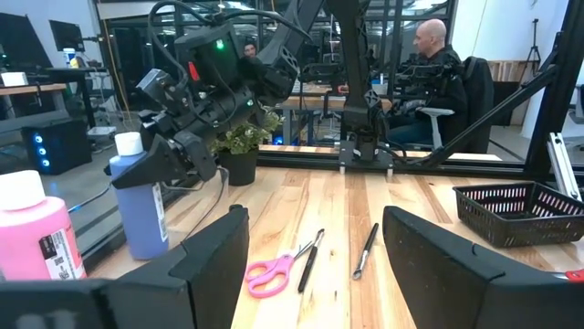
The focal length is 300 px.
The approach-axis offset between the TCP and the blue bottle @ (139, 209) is 22.4 centimetres.
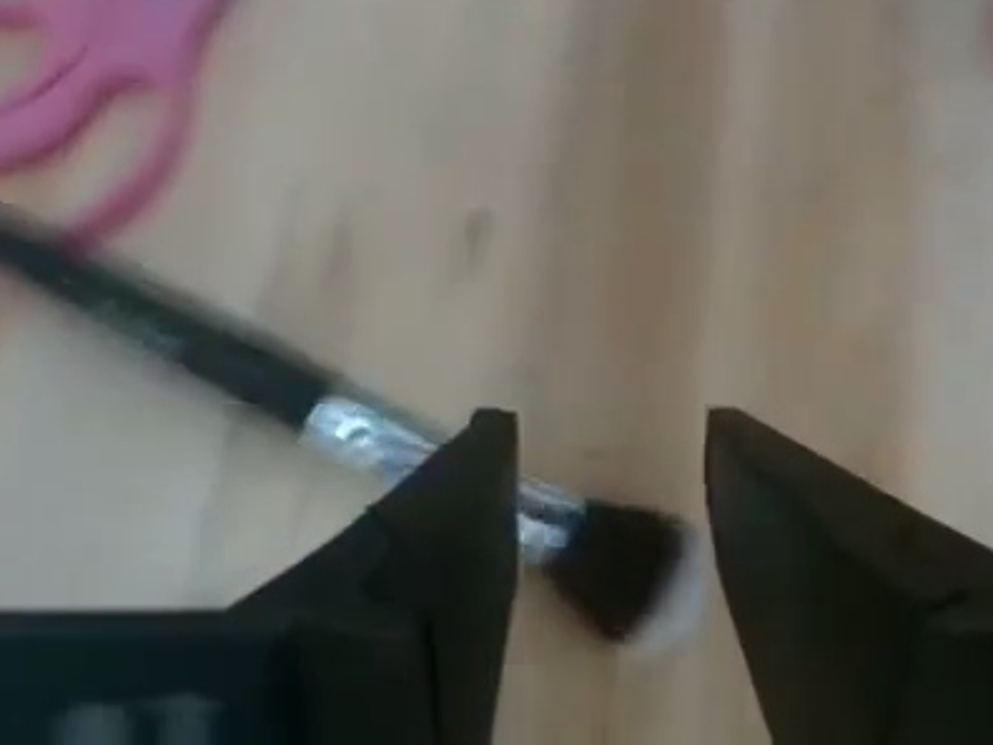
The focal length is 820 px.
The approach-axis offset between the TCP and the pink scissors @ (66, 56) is 7.8 centimetres.
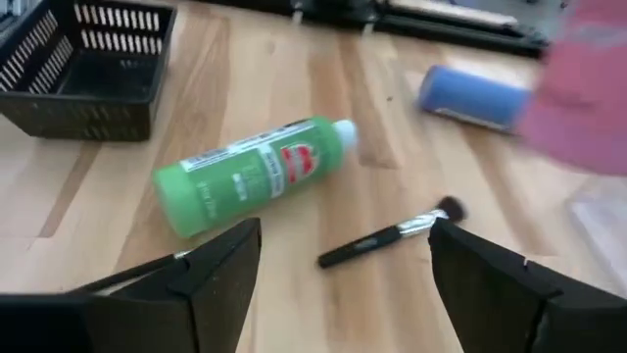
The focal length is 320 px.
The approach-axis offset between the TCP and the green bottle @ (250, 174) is 10.4 centimetres.
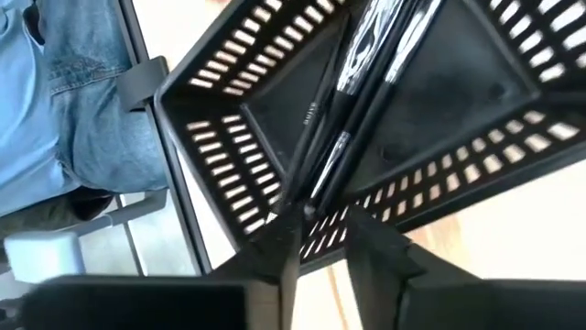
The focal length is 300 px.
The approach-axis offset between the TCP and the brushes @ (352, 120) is 5.2 centimetres.
